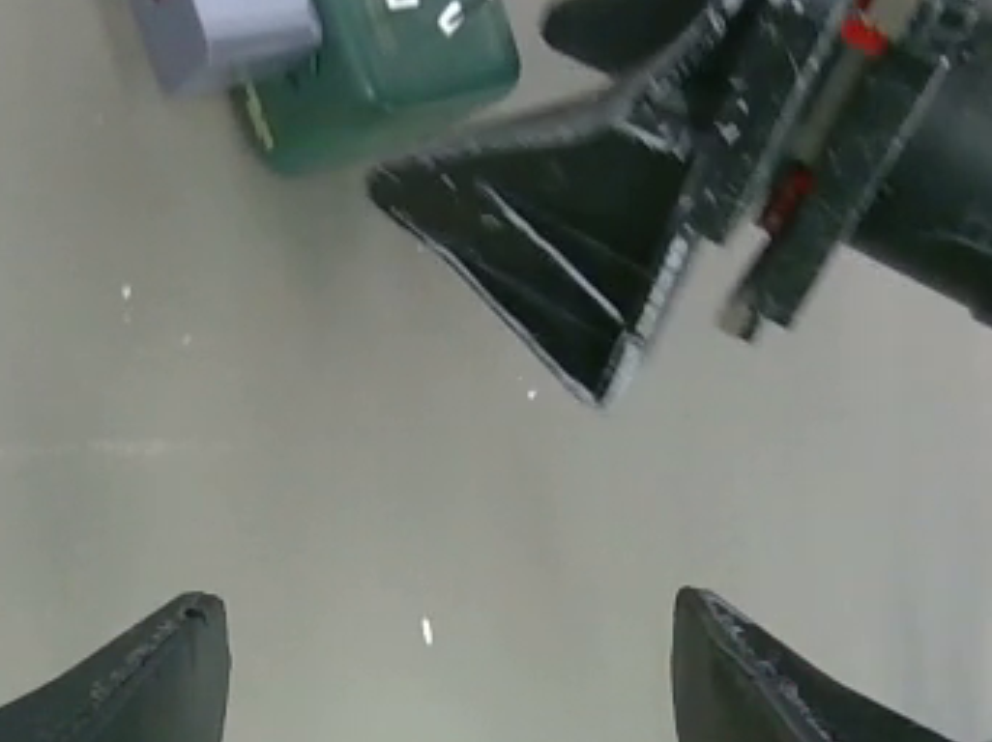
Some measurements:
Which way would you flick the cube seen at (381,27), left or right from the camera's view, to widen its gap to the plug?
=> right
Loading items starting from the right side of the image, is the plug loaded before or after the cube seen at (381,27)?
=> after
